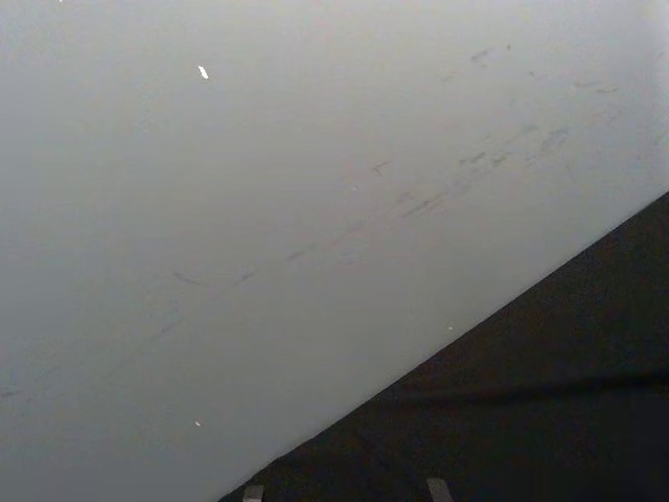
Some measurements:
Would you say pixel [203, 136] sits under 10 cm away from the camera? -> no
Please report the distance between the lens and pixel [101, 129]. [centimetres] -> ~30.9 cm
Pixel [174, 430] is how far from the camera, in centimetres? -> ~34.8 cm
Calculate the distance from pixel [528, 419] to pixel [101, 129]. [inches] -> ~14.6 in
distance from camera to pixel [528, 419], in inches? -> ~10.9 in
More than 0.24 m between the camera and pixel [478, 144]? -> yes
